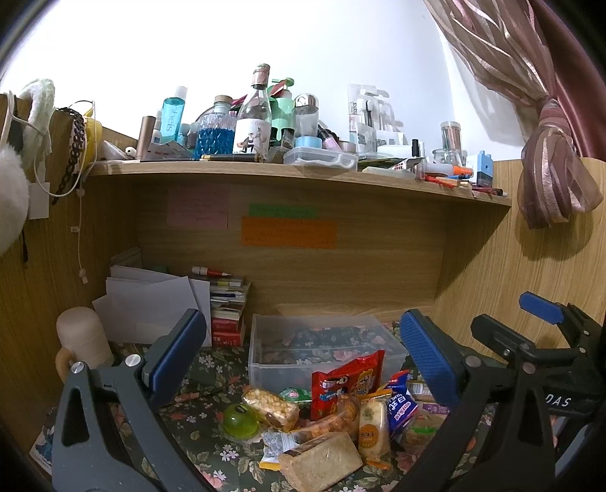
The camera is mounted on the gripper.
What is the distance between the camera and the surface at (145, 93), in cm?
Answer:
38.9 centimeters
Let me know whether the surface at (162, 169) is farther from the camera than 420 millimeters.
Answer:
no
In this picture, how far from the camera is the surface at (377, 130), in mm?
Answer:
436 millimeters
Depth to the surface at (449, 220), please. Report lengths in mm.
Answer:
528 millimeters
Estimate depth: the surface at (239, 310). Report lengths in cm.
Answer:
41.6 centimeters
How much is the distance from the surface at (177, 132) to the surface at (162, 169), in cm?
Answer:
14.8 centimeters
